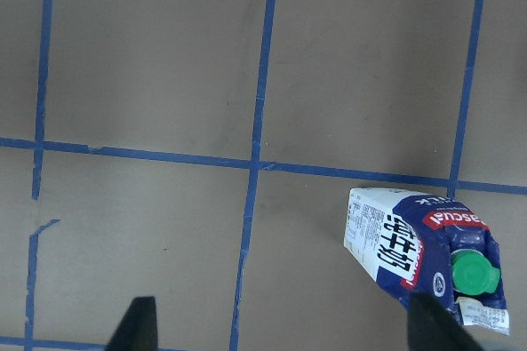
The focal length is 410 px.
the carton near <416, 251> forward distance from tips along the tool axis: 18 centimetres
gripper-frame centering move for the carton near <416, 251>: 13 centimetres to the right, 4 centimetres down
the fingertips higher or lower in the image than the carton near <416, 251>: lower
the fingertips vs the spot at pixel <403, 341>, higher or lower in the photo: higher
